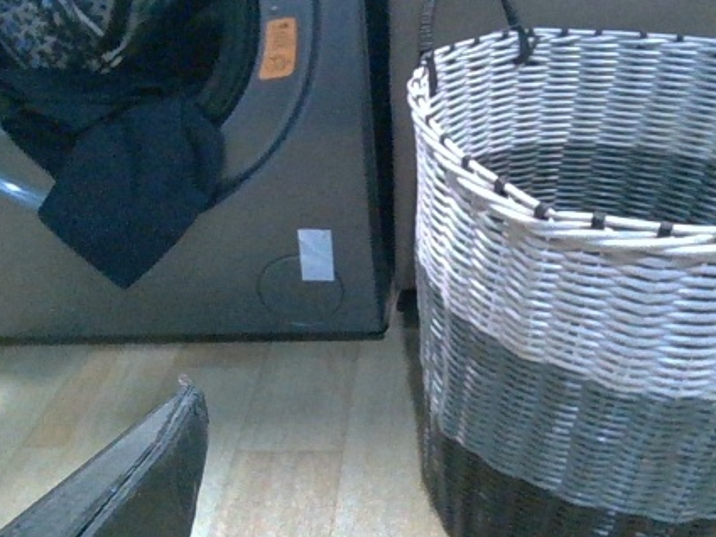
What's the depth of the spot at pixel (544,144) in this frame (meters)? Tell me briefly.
Roughly 0.670 meters from the viewpoint.
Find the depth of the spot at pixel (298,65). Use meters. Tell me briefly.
Roughly 0.666 meters from the viewpoint.
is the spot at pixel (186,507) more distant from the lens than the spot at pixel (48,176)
No.
